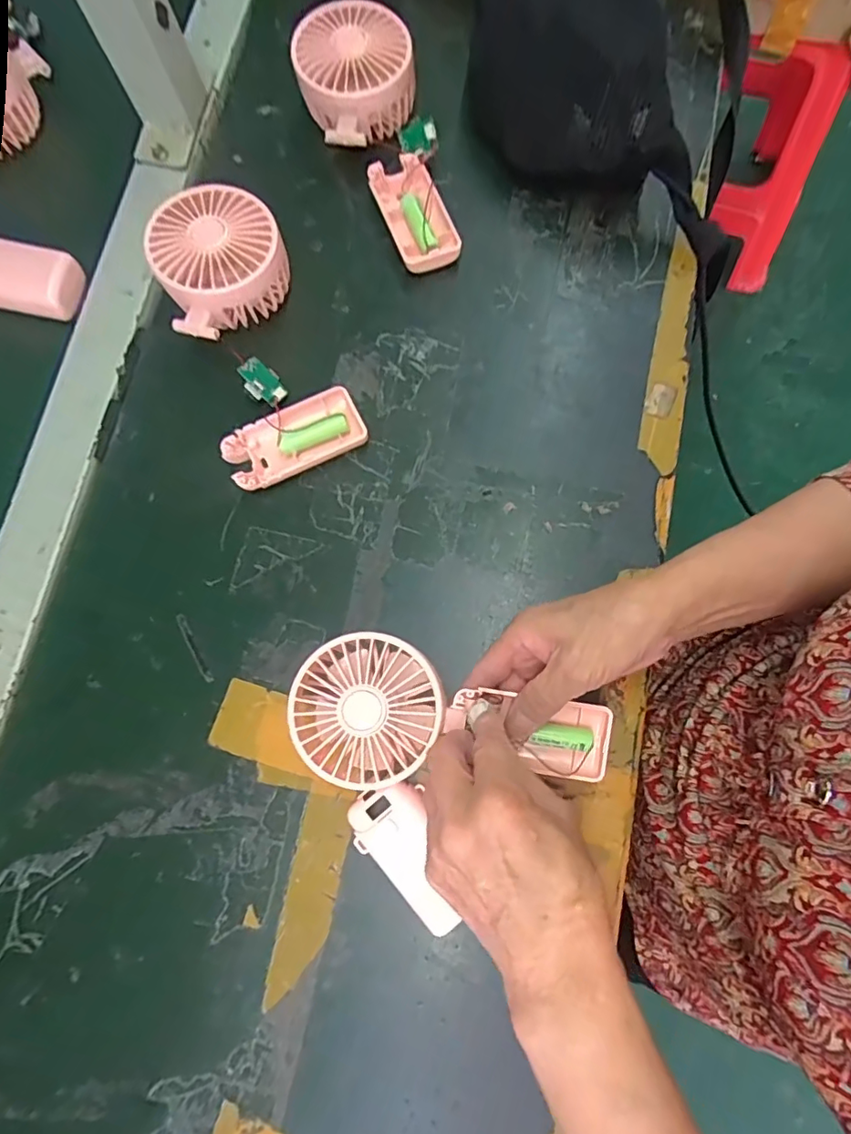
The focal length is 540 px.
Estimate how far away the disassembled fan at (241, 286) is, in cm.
36.9
